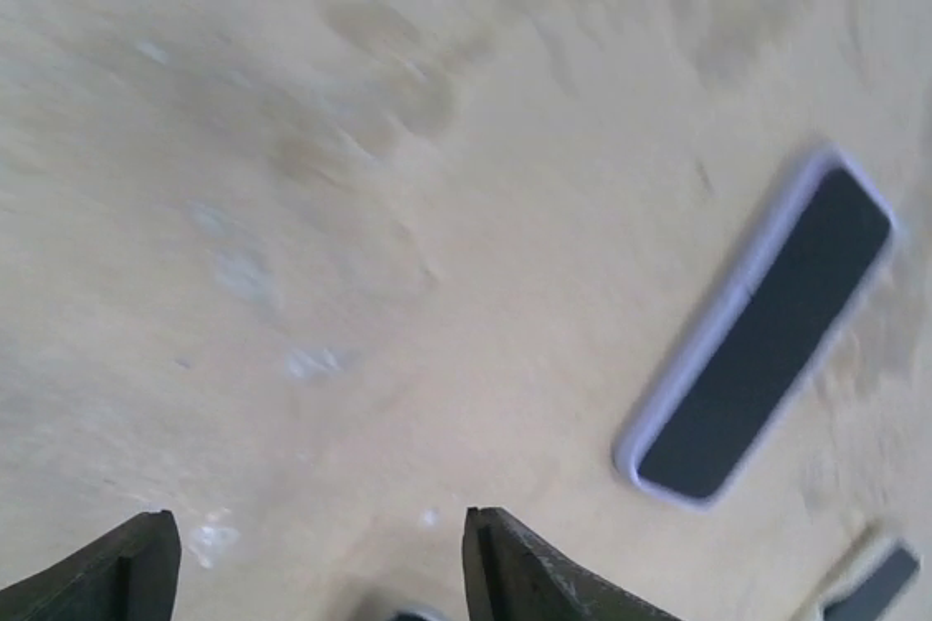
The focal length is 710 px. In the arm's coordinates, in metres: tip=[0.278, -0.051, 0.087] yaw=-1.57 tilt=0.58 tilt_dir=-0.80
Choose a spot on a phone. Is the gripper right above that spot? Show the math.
Phone: at (790, 288)
Going straight down, the gripper lands at: (221, 384)
Offset right in the picture ≈ 0.234 m
Offset up in the picture ≈ 0.006 m
Picture right, in the arm's axes = (cos(yaw), sin(yaw)) = (cos(-1.57), sin(-1.57)) = (0.001, -1.000)
Picture up, in the arm's axes = (-sin(yaw), cos(yaw)) = (1.000, 0.001)
Move = offset right × picture right + offset up × picture up = 0.234 × (0.001, -1.000) + 0.006 × (1.000, 0.001) = (0.006, -0.234) m
New position = tip + move = (0.278, -0.051) + (0.006, -0.234) = (0.284, -0.285) m
Distance to move = √(0.006² + (-0.234)²) = 0.234 m
Lined up (within 0.02 m)? 0.234 ≥ 0.02, so no
